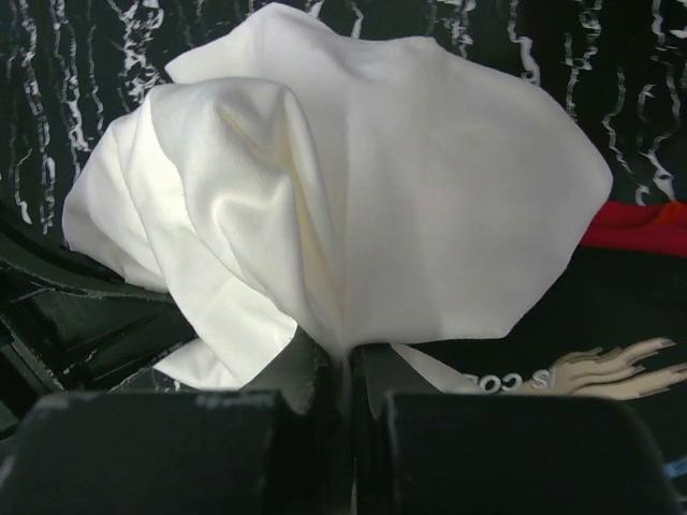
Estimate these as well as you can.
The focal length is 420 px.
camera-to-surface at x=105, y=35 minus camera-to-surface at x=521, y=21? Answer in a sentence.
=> The offset in depth of the surface at x=105, y=35 relative to the surface at x=521, y=21 is 13.5cm.
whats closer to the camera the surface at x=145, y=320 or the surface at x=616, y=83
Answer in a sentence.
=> In the comparison between the surface at x=145, y=320 and the surface at x=616, y=83, the closer to the camera is the surface at x=145, y=320.
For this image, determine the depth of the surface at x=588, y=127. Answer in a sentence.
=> The picture puts the surface at x=588, y=127 at a depth of 33.2cm.
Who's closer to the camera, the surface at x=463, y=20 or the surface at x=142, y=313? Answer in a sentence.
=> Of the surface at x=142, y=313 and the surface at x=463, y=20, the one nearer the lens is the surface at x=142, y=313.
